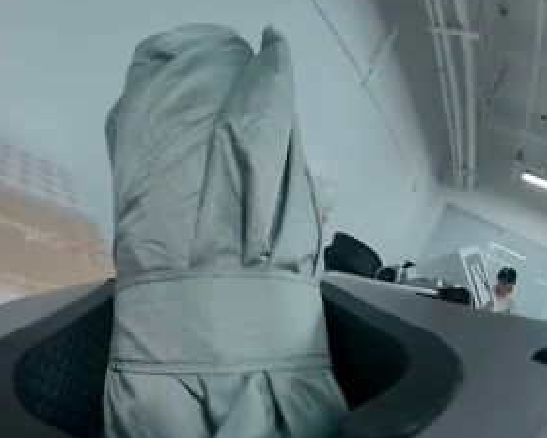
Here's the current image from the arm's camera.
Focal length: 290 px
In terms of depth, which comes first from the camera: the umbrella located at (213,218) or the spot at (430,69)? Tell me briefly.
=> Looks like the umbrella located at (213,218).
Work out how far the spot at (463,104) is from the camera's viewpoint. Answer in a sentence.
=> I'd estimate 2.6 meters.
If I drew a straight line from the spot at (301,28) to the spot at (69,151), how long would it be? Answer in a sentence.
=> I get 1.4 meters.
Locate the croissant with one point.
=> I can't tell, because I don't see any croissant.
